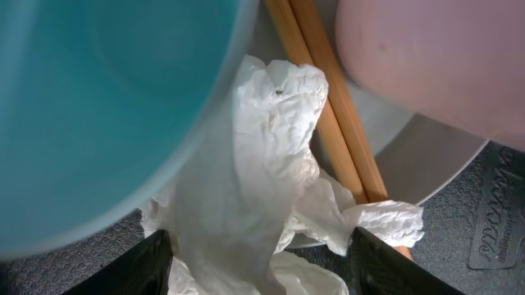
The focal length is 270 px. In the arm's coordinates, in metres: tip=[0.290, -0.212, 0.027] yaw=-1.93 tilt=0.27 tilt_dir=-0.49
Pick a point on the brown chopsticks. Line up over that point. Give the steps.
Brown chopsticks: pixel (336, 123)
Where the gripper would land: (260, 242)
Gap right in the picture ≈ 0.029 m
Gap up in the picture ≈ 0.042 m
Picture right, in the arm's axes = (cos(yaw), sin(yaw)) = (cos(-1.93), sin(-1.93)) = (-0.352, -0.936)
Picture up, in the arm's axes = (-sin(yaw), cos(yaw)) = (0.936, -0.352)
Move = gap right · picture right + gap up · picture up = 0.029 · (-0.352, -0.936) + 0.042 · (0.936, -0.352) = (0.029, -0.042) m
Goal = tip + move = (0.290, -0.212) + (0.029, -0.042) = (0.319, -0.254) m
Length of the move = √(0.029² + (-0.042)²) = 0.051 m
Lined up before the move (within 0.02 m)? 0.051 ≥ 0.02, so no
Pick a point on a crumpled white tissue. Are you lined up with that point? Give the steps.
Crumpled white tissue: pixel (255, 173)
Where the gripper would land: (260, 242)
Gap right in the picture ≈ -0.002 m
Gap up in the picture ≈ 0.027 m
Picture right, in the arm's axes = (cos(yaw), sin(yaw)) = (cos(-1.93), sin(-1.93)) = (-0.352, -0.936)
Picture up, in the arm's axes = (-sin(yaw), cos(yaw)) = (0.936, -0.352)
Move = gap right · picture right + gap up · picture up = -0.002 · (-0.352, -0.936) + 0.027 · (0.936, -0.352) = (0.026, -0.008) m
Goal = tip + move = (0.290, -0.212) + (0.026, -0.008) = (0.316, -0.220) m
Length of the move = √(0.026² + (-0.008)²) = 0.027 m
Lined up (within 0.02 m)? 0.027 ≥ 0.02, so no
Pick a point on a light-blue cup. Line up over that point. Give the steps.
Light-blue cup: pixel (91, 107)
Where the gripper would land: (260, 242)
Gap right in the picture ≈ -0.071 m
Gap up in the picture ≈ 0.046 m
Picture right, in the arm's axes = (cos(yaw), sin(yaw)) = (cos(-1.93), sin(-1.93)) = (-0.352, -0.936)
Picture up, in the arm's axes = (-sin(yaw), cos(yaw)) = (0.936, -0.352)
Move = gap right · picture right + gap up · picture up = -0.071 · (-0.352, -0.936) + 0.046 · (0.936, -0.352) = (0.068, 0.050) m
Goal = tip + move = (0.290, -0.212) + (0.068, 0.050) = (0.358, -0.162) m
Length of the move = √(0.068² + 0.050²) = 0.084 m
Lined up before the move (within 0.02 m)? 0.084 ≥ 0.02, so no
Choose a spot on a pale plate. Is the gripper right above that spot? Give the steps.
Pale plate: pixel (426, 165)
Where the gripper would land: (260, 242)
Gap right in the picture ≈ 0.073 m
Gap up in the picture ≈ 0.023 m
Picture right, in the arm's axes = (cos(yaw), sin(yaw)) = (cos(-1.93), sin(-1.93)) = (-0.352, -0.936)
Picture up, in the arm's axes = (-sin(yaw), cos(yaw)) = (0.936, -0.352)
Move = gap right · picture right + gap up · picture up = 0.073 · (-0.352, -0.936) + 0.023 · (0.936, -0.352) = (-0.004, -0.076) m
Goal = tip + move = (0.290, -0.212) + (-0.004, -0.076) = (0.286, -0.288) m
Length of the move = √((-0.004)² + (-0.076)²) = 0.076 m
Lined up (within 0.02 m)? 0.076 ≥ 0.02, so no
